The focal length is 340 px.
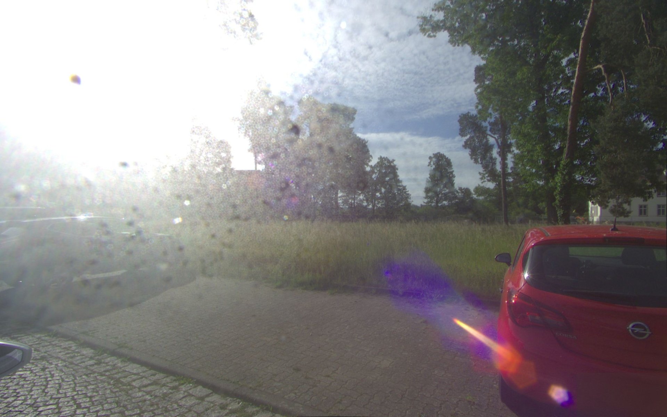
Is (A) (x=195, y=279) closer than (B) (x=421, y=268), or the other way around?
(B) (x=421, y=268)

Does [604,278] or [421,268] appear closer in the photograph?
[604,278]

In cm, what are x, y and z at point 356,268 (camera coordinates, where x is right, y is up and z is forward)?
(53, -123, 818)

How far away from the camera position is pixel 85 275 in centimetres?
928

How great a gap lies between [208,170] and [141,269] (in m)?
65.5

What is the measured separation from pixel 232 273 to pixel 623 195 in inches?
759

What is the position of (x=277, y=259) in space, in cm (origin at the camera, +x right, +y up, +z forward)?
(-167, -126, 999)

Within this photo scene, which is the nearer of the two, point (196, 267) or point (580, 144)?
point (196, 267)

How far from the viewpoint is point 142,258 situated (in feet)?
29.5

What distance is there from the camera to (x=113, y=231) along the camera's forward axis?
9.66m

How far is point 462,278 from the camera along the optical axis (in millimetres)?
7087

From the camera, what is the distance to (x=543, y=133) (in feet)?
76.5

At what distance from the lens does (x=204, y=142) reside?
73927 mm

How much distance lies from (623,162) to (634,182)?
4.46 ft

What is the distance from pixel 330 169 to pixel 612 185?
44552 millimetres

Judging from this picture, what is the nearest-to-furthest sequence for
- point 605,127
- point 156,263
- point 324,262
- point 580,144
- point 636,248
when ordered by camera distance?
point 636,248, point 324,262, point 156,263, point 605,127, point 580,144

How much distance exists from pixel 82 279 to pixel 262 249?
4637 millimetres

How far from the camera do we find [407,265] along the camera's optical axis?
786 centimetres

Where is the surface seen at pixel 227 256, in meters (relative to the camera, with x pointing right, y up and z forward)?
(-3.16, -1.19, 10.07)

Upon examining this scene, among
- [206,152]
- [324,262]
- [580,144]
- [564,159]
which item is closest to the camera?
[324,262]

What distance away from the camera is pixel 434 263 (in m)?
7.52

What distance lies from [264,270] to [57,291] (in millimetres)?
4424

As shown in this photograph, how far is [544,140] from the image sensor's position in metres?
25.8
